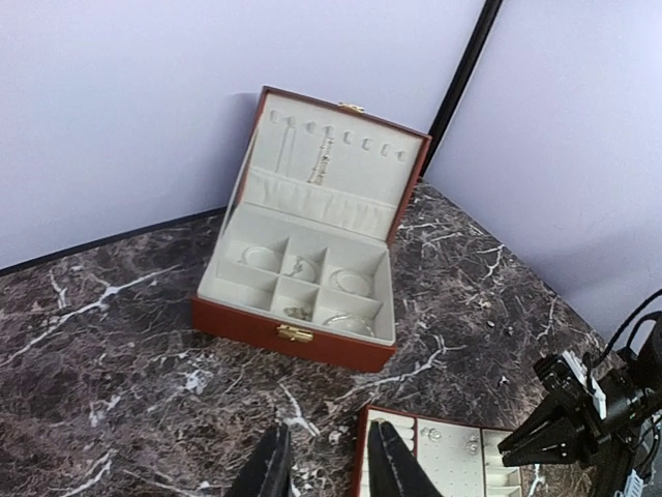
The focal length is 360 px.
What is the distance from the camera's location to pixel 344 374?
1.326 ft

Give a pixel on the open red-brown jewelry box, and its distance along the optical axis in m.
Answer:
[290, 330], 0.364 m

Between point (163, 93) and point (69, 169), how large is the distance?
0.506ft

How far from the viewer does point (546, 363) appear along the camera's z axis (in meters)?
0.241

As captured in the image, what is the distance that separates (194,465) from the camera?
0.278 metres

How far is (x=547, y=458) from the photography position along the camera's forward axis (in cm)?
26.2

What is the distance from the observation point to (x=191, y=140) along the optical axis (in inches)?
18.25

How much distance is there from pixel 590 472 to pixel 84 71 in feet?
2.796

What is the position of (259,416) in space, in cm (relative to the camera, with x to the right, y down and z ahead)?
(-6.6, 17.2, 33.6)

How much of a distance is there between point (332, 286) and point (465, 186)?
1.851ft

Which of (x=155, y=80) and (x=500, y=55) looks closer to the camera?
(x=155, y=80)

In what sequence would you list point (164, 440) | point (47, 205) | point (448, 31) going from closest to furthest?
point (164, 440)
point (47, 205)
point (448, 31)

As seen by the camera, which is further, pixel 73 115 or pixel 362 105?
pixel 362 105

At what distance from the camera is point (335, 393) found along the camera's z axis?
381 mm

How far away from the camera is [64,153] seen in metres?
0.344

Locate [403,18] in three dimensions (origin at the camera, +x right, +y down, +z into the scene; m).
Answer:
(0.149, -0.424, 0.544)

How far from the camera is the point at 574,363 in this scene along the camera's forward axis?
0.233 meters

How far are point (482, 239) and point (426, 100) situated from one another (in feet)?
1.149
